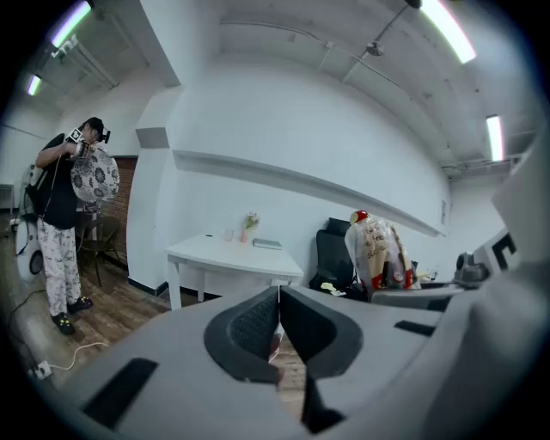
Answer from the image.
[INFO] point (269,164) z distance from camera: 1.085 metres
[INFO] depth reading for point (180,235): 1.168 metres
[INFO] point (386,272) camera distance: 0.125 metres
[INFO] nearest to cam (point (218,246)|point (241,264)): Point (241,264)
